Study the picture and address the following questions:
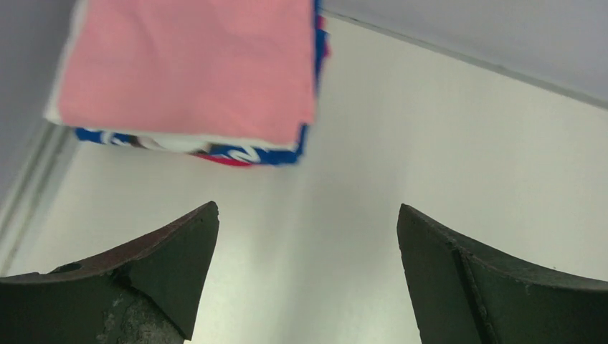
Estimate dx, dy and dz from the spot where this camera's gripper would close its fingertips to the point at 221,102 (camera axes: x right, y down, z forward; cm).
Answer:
(-8.6, -9.0, 16.0)

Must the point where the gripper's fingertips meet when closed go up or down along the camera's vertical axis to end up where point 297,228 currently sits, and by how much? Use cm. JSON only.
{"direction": "down", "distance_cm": 4.5}

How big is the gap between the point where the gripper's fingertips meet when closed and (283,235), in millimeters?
216

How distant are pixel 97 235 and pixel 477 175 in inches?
18.14

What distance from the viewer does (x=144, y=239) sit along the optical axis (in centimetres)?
9.7

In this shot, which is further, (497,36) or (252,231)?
(497,36)

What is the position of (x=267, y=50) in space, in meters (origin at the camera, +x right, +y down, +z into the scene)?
(-0.044, -0.131, 0.325)

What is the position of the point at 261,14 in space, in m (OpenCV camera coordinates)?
(-0.052, -0.174, 0.333)

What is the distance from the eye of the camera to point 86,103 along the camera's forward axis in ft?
0.950

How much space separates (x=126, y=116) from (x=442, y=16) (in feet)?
1.262

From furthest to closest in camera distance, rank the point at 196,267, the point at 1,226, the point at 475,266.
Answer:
1. the point at 1,226
2. the point at 196,267
3. the point at 475,266

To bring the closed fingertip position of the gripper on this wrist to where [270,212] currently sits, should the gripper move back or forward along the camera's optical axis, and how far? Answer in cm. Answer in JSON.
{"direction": "forward", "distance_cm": 21.1}

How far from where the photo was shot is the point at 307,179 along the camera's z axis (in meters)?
0.374

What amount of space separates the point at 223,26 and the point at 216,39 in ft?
0.053

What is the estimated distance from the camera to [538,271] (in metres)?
0.075

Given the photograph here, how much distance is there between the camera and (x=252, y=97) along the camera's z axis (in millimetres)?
312

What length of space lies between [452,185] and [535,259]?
0.456 feet

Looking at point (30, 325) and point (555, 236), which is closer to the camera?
point (30, 325)

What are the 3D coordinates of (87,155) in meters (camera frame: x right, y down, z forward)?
(-0.254, -0.023, 0.350)

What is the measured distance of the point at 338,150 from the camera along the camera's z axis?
0.386 m

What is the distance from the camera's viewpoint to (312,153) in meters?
0.381

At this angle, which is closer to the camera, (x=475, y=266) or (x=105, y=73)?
(x=475, y=266)

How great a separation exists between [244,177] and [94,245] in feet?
0.578

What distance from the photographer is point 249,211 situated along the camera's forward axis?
1.175ft

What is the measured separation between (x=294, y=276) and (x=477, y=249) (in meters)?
0.281

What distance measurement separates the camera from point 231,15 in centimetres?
33.1

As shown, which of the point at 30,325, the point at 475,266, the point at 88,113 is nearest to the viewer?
the point at 30,325
